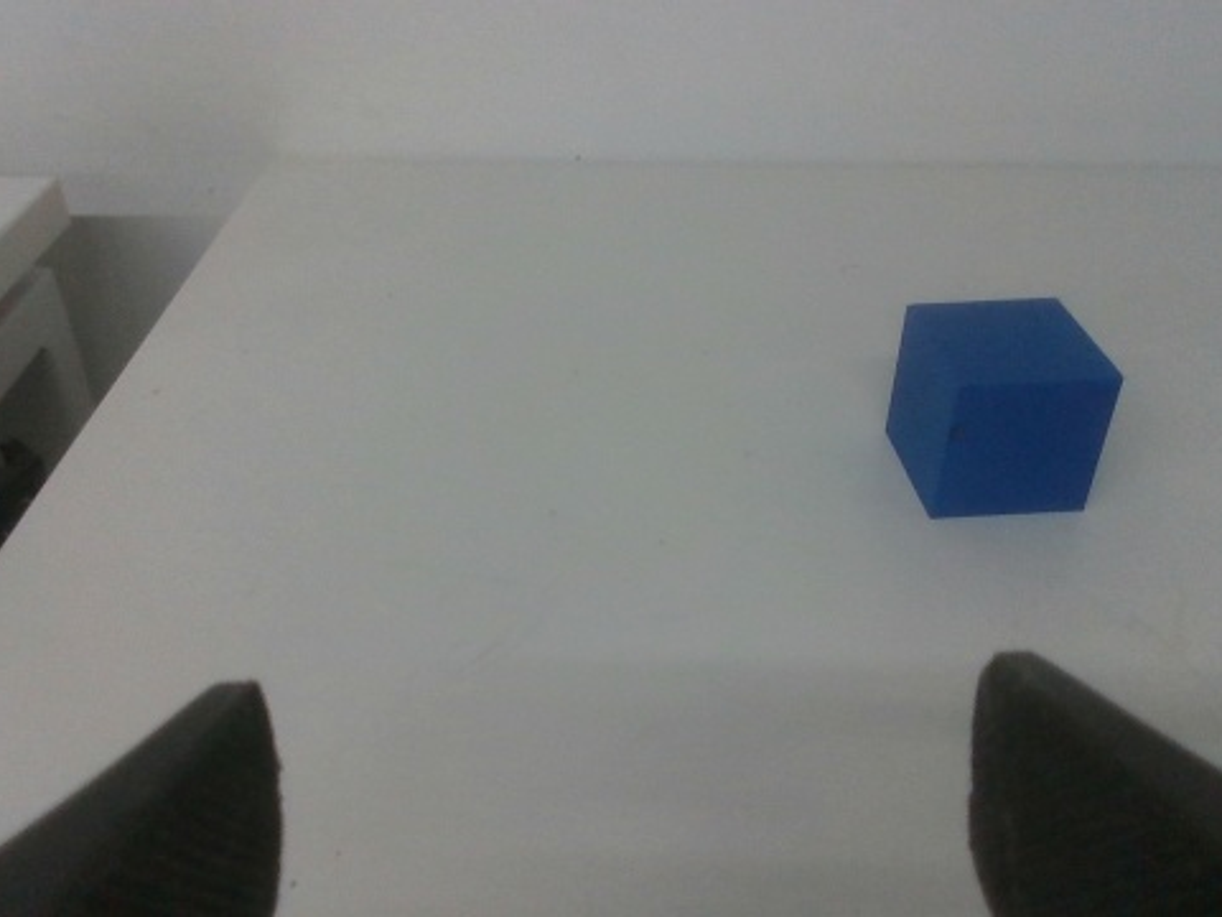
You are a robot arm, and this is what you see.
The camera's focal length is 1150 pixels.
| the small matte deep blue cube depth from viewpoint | 338 mm |
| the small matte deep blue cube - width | 74 mm |
